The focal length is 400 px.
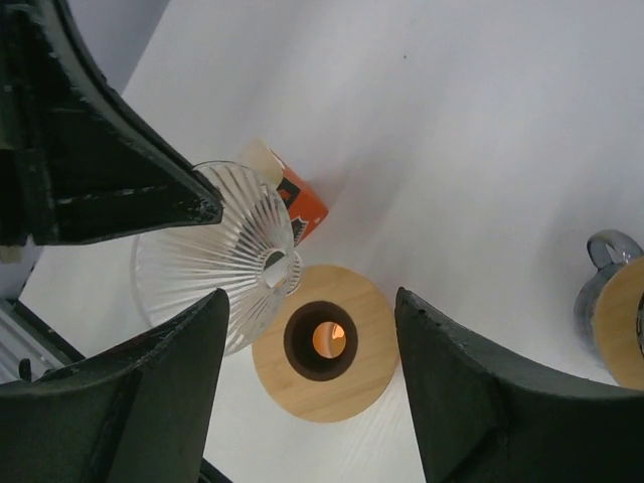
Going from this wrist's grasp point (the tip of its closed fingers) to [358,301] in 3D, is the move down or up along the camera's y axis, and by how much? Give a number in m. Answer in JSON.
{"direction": "down", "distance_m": 0.023}

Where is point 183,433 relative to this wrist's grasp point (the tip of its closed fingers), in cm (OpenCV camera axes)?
(-3.1, 2.7, -5.2)

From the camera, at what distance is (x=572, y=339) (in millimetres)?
365

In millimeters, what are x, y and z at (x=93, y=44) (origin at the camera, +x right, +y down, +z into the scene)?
(-382, -334, 650)

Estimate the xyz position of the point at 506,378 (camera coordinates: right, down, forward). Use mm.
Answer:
(33, 24, 70)

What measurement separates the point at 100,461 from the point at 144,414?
1.3 centimetres

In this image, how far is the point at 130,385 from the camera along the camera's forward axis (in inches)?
2.74

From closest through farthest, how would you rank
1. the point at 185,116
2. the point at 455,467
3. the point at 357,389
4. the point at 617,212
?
the point at 455,467
the point at 357,389
the point at 617,212
the point at 185,116

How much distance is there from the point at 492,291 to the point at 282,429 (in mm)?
275

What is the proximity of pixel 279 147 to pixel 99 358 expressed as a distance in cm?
46.4

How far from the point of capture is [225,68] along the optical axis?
58.3 cm

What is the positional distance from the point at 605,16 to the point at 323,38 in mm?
323

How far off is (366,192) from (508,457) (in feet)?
1.36

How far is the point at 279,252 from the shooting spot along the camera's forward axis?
24.2 cm

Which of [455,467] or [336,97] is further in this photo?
[336,97]

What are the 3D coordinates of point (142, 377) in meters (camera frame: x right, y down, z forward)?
(-0.034, 0.025, 0.074)

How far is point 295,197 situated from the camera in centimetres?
39.6

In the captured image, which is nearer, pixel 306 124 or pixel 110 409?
pixel 110 409

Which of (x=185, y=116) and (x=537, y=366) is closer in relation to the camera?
(x=537, y=366)

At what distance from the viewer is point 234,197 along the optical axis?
9.02 inches

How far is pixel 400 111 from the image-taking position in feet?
1.55

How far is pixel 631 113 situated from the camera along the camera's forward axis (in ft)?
1.27

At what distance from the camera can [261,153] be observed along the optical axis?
381 millimetres

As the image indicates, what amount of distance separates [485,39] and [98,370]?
1.692 ft

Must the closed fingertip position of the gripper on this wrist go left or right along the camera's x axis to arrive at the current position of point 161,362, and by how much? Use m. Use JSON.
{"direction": "left", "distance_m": 0.030}

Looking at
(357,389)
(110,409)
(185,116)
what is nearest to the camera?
(110,409)

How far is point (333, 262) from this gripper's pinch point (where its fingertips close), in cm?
31.5
